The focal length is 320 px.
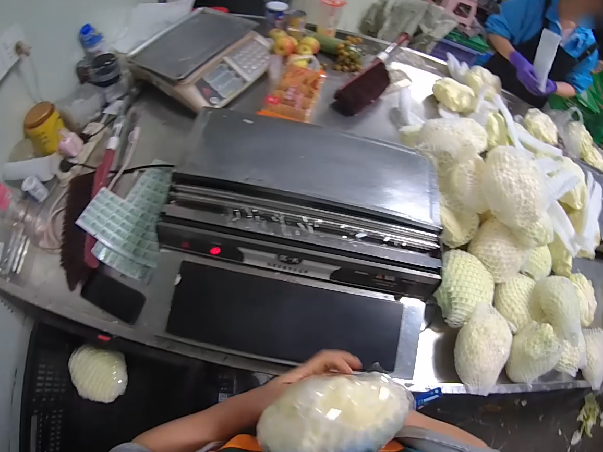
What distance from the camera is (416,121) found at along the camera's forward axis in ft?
2.968

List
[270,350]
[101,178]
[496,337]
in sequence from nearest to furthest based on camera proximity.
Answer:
[270,350] → [496,337] → [101,178]

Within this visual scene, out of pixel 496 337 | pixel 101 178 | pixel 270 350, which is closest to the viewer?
pixel 270 350

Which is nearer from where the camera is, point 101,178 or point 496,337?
point 496,337

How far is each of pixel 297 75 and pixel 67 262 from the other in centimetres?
78.1

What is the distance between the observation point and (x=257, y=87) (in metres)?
0.901

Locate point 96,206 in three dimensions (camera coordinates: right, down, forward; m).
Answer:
(-0.454, -0.051, 0.608)

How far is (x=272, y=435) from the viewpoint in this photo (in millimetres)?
252

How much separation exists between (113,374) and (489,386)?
2.852 feet

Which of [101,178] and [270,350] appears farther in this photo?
[101,178]

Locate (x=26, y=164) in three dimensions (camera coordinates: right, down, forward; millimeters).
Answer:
(-704, -176, 592)

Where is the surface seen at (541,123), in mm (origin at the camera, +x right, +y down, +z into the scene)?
(961, -432, 978)

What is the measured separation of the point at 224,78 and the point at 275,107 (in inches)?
7.27

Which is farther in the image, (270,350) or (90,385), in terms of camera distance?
(90,385)

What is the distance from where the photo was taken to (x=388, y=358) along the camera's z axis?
505 mm

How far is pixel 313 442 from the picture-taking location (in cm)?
23.2

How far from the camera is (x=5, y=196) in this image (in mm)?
543

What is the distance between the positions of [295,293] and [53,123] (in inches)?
30.58

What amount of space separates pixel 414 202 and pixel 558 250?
0.547 meters

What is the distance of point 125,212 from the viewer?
649mm

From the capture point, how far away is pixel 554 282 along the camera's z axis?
600 millimetres

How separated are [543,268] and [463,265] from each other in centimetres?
28.9

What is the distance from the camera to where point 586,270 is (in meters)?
0.869
